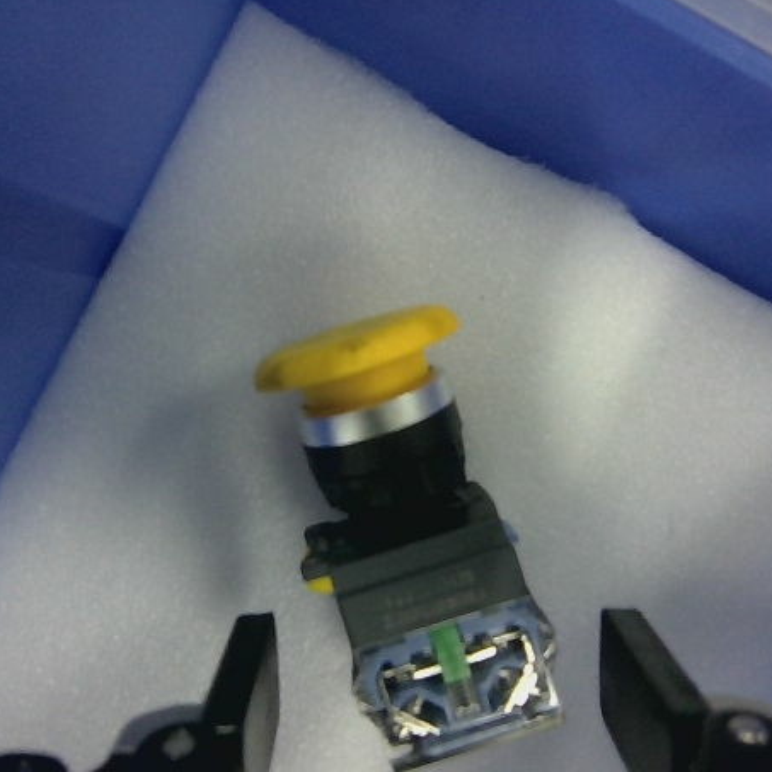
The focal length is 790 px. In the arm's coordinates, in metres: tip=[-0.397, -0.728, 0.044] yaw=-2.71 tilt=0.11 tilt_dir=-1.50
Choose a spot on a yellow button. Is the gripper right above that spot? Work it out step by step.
Yellow button: pixel (353, 367)
Spot straight below the gripper: (438, 653)
Offset right in the picture ≈ -0.016 m
Offset up in the picture ≈ 0.059 m
Picture right, in the arm's axes = (cos(yaw), sin(yaw)) = (cos(-2.71), sin(-2.71)) = (-0.908, -0.418)
Picture up, in the arm's axes = (-sin(yaw), cos(yaw)) = (0.418, -0.908)
Move = offset right × picture right + offset up × picture up = -0.016 × (-0.908, -0.418) + 0.059 × (0.418, -0.908) = (0.039, -0.047) m
New position = tip + move = (-0.397, -0.728) + (0.039, -0.047) = (-0.358, -0.775) m
Length of the move = √(0.039² + (-0.047)²) = 0.061 m
Lined up (within 0.02 m)? 0.061 ≥ 0.02, so no
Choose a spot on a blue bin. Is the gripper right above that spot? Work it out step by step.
Blue bin: pixel (12, 94)
Spot straight below the gripper: (438, 653)
Offset right in the picture ≈ -0.061 m
Offset up in the picture ≈ 0.096 m
Picture right, in the arm's axes = (cos(yaw), sin(yaw)) = (cos(-2.71), sin(-2.71)) = (-0.908, -0.418)
Picture up, in the arm's axes = (-sin(yaw), cos(yaw)) = (0.418, -0.908)
Move = offset right × picture right + offset up × picture up = -0.061 × (-0.908, -0.418) + 0.096 × (0.418, -0.908) = (0.096, -0.062) m
New position = tip + move = (-0.397, -0.728) + (0.096, -0.062) = (-0.301, -0.790) m
Length of the move = √(0.096² + (-0.062)²) = 0.114 m
Lined up (within 0.02 m)? 0.114 ≥ 0.02, so no
